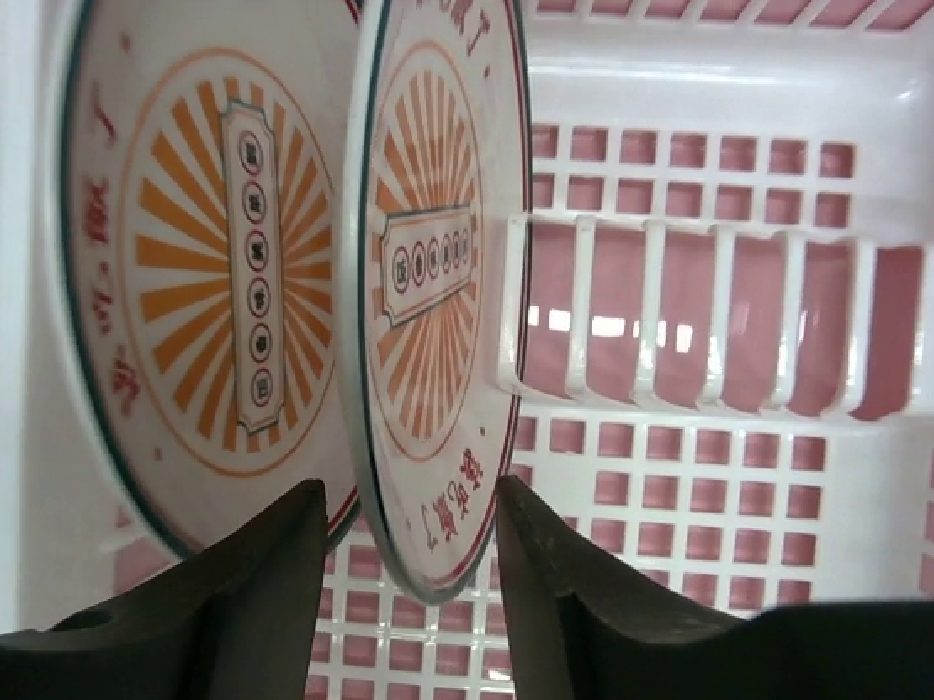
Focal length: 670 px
Query: The plate at [436, 148] sideways from the fingers: how far in centimeters? Use a full sentence.
Result: The side offset from the fingertips to the plate at [436, 148] works out to 0.6 centimeters right.
Query: How far ahead of the fingertips is the plate at [436, 148], measured along the gripper's pointing direction in centimeters? Use a full sentence.
Result: Along the tool axis, the plate at [436, 148] sits beyond the tool tip by 8.7 centimeters.
